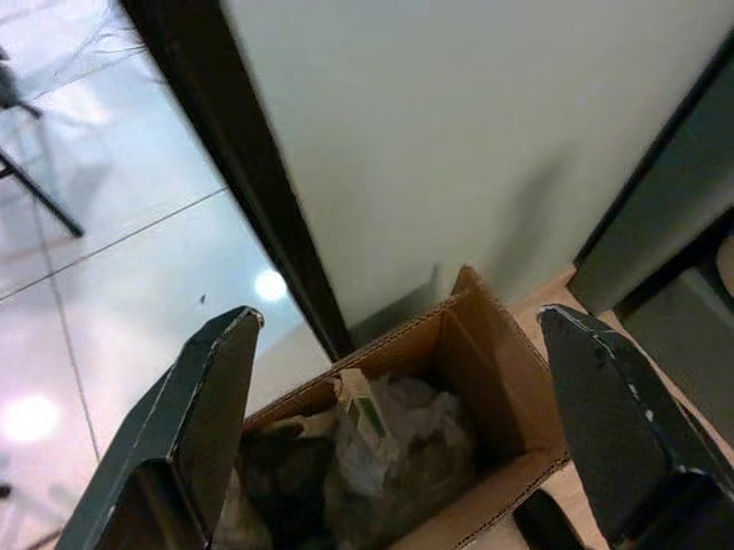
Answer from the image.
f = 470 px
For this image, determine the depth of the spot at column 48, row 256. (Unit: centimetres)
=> roughly 109.1 centimetres
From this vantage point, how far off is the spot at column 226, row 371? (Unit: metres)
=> roughly 0.087 metres
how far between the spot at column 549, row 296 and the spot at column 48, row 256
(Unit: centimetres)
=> roughly 111.6 centimetres
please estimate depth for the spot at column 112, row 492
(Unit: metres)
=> roughly 0.062 metres
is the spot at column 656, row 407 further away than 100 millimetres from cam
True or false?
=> false
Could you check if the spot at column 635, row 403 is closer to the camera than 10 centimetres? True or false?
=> true
